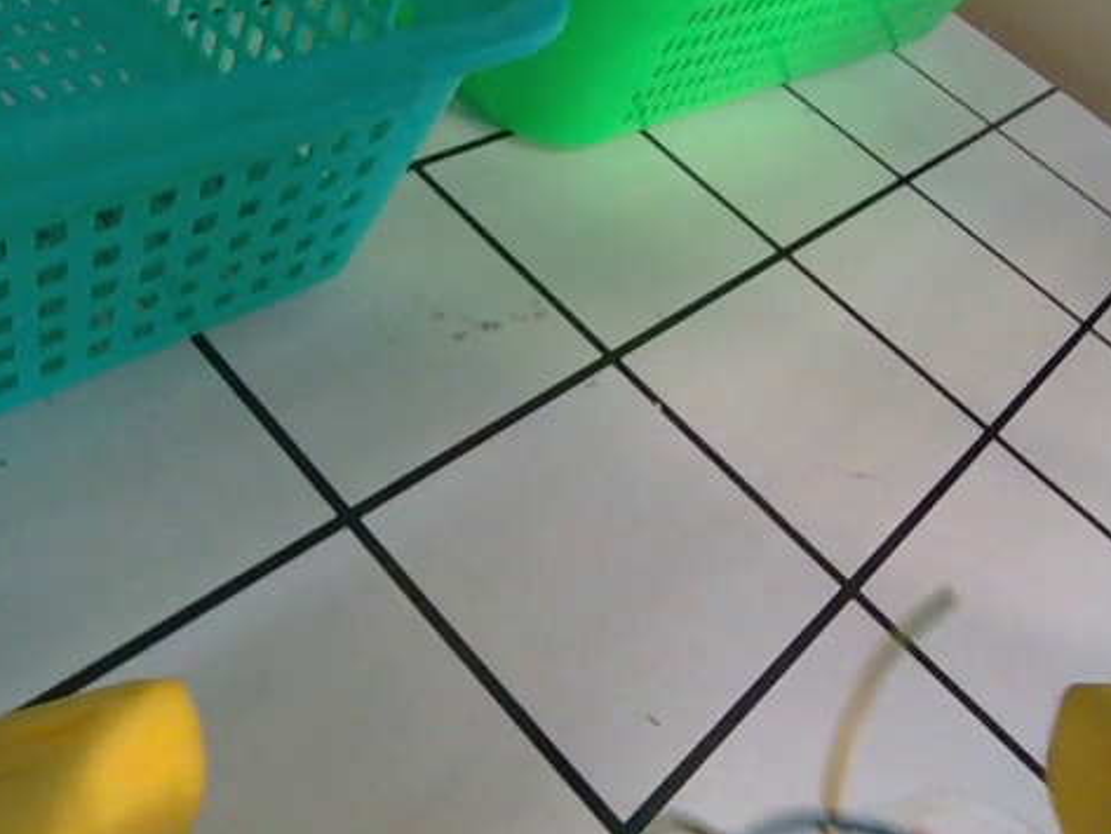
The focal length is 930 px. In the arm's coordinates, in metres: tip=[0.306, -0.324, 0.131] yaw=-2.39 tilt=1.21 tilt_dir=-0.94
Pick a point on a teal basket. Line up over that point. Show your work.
Teal basket: at (167, 52)
Spot straight below the gripper: below the image
Gap right in the image ≈ -0.122 m
Gap up in the image ≈ 0.248 m
Image right, in the arm's axes = (cos(yaw), sin(yaw)) = (cos(-2.39), sin(-2.39)) = (-0.731, -0.683)
Image up, in the arm's axes = (-sin(yaw), cos(yaw)) = (0.683, -0.731)
Move = gap right * image right + gap up * image up = -0.122 * (-0.731, -0.683) + 0.248 * (0.683, -0.731) = (0.259, -0.098) m
Goal = tip + move = (0.306, -0.324) + (0.259, -0.098) = (0.565, -0.422) m
Length of the move = sqrt(0.259^2 + (-0.098)^2) = 0.277 m
Lined up to begin with (within 0.02 m)? 0.277 >= 0.02, so no
